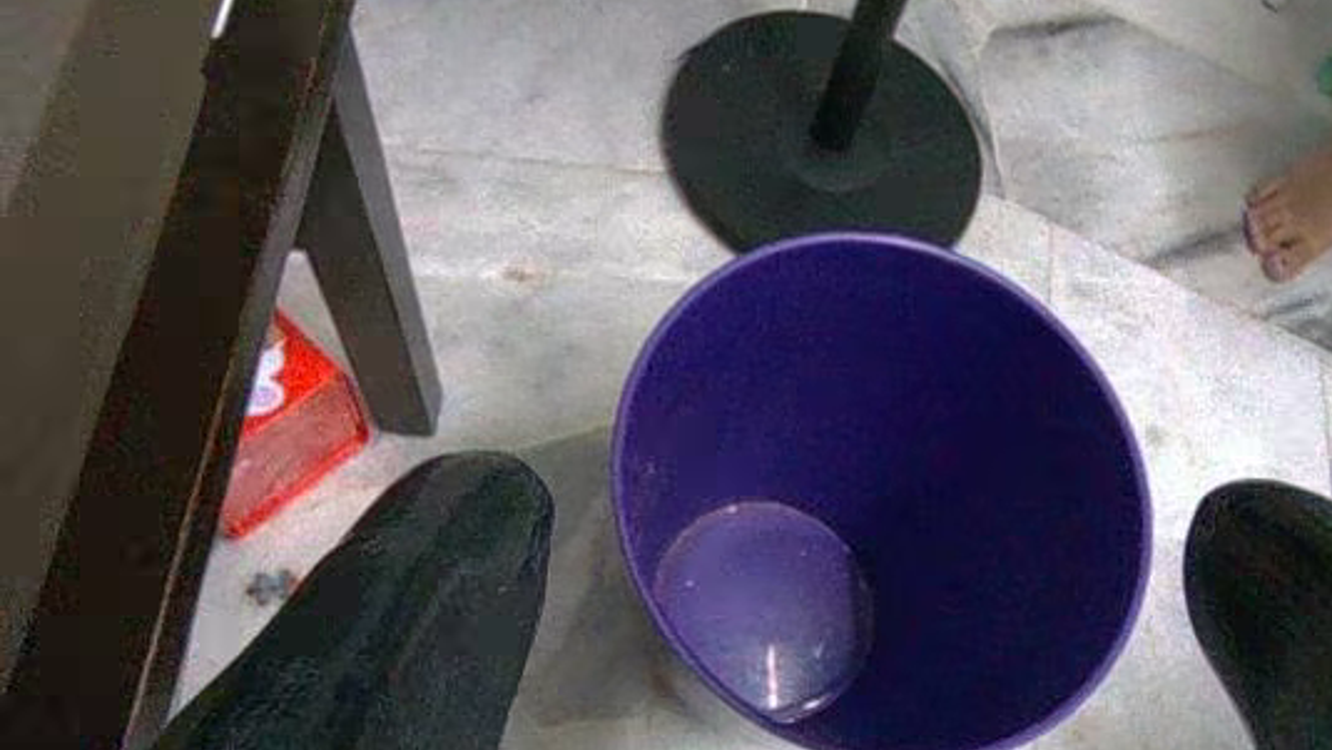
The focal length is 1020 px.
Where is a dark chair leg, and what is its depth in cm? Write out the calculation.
Pixel: (352, 237)
Edges: (310, 255), (400, 233)
Apparent size = √((400 − 310)² + (255 − 233)²) = 93 px
Physical size ≈ 4.6 cm
Depth = focal length × physical size ÷ apparent size = 1020 × 4.6 ÷ 93 = 50.5 cm
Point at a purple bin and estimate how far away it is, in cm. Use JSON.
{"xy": [900, 631], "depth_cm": 71.8}
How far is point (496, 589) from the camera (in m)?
0.08
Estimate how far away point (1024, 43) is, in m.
1.02
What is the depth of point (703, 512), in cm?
75.8
